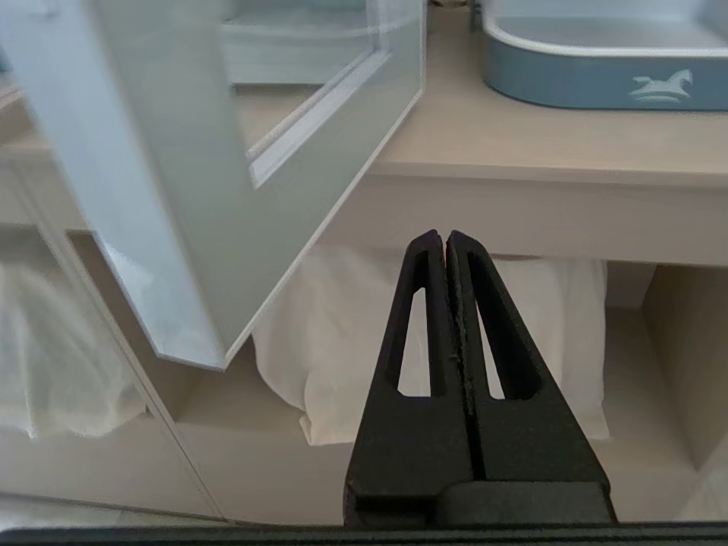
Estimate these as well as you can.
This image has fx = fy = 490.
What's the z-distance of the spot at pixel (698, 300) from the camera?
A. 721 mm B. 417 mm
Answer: A. 721 mm
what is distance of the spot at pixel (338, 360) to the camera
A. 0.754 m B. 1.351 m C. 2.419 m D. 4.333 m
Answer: A. 0.754 m
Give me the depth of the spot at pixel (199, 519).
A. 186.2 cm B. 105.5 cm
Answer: B. 105.5 cm
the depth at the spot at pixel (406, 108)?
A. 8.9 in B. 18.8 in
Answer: B. 18.8 in
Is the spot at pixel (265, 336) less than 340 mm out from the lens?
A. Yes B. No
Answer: B. No
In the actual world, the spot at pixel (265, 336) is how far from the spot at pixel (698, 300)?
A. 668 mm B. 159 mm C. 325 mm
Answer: A. 668 mm
